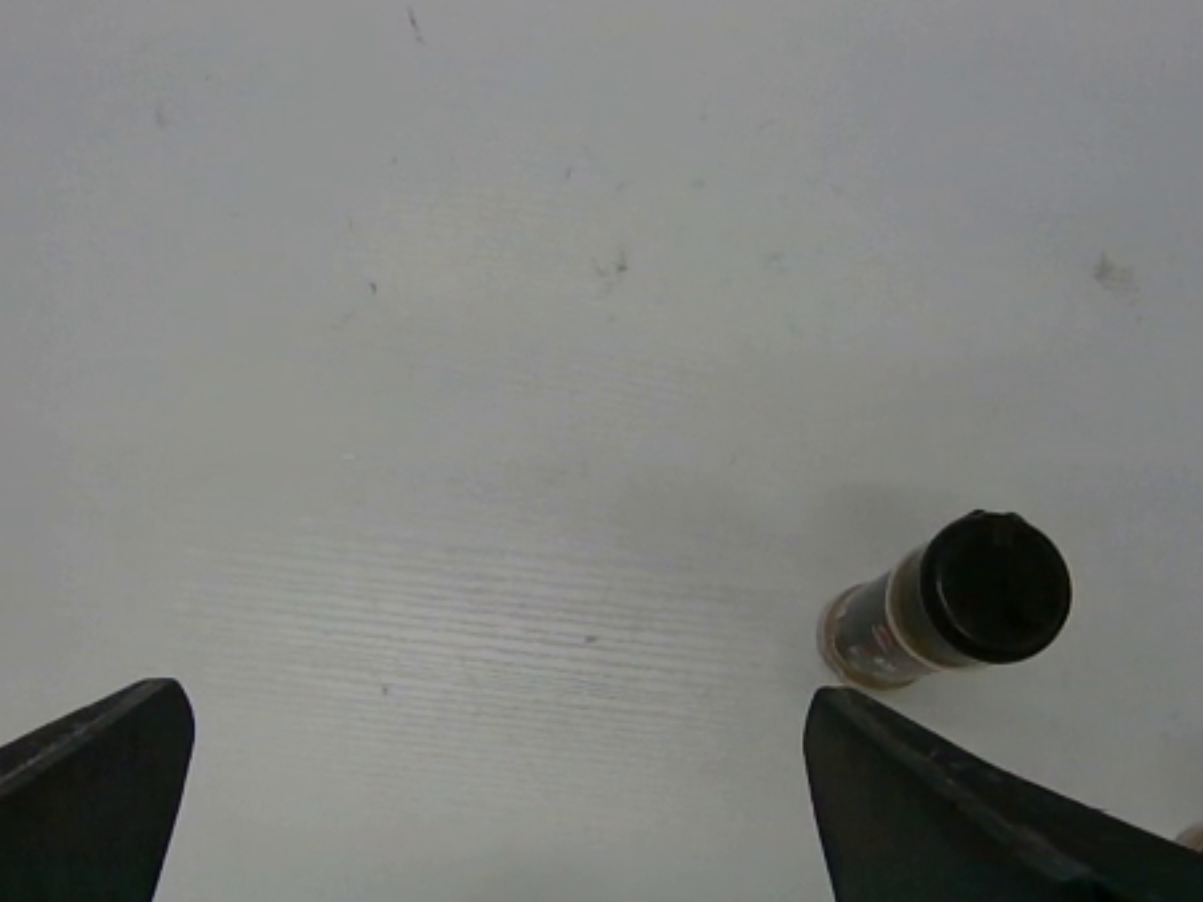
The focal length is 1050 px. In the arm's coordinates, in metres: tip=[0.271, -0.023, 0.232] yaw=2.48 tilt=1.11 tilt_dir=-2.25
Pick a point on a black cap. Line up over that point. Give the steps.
Black cap: at (993, 577)
Spot straight below the gripper: (496, 779)
Gap right in the picture ~ 0.130 m
Gap up in the picture ~ 0.048 m
Picture right, in the arm's axes = (cos(yaw), sin(yaw)) = (cos(2.48), sin(2.48)) = (-0.789, 0.614)
Picture up, in the arm's axes = (-sin(yaw), cos(yaw)) = (-0.614, -0.789)
Move = gap right * picture right + gap up * picture up = 0.130 * (-0.789, 0.614) + 0.048 * (-0.614, -0.789) = (-0.132, 0.042) m
New position = tip + move = (0.271, -0.023) + (-0.132, 0.042) = (0.139, 0.019) m
Distance to move = sqrt((-0.132)**2 + 0.042**2) = 0.139 m
Already lined up (within 0.02 m)? 0.139 >= 0.02, so no
